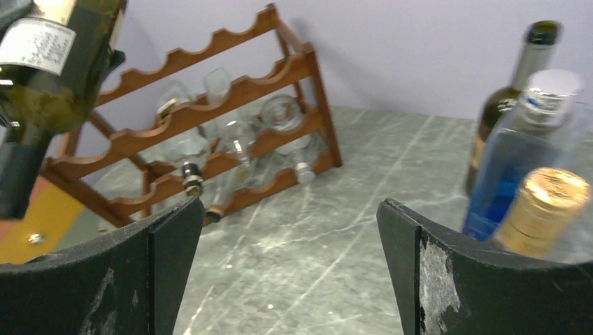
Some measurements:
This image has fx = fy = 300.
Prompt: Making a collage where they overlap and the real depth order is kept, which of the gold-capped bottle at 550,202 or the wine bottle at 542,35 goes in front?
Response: the gold-capped bottle

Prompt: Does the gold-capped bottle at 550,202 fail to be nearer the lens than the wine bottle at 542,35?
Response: no

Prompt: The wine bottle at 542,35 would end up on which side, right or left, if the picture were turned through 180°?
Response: left

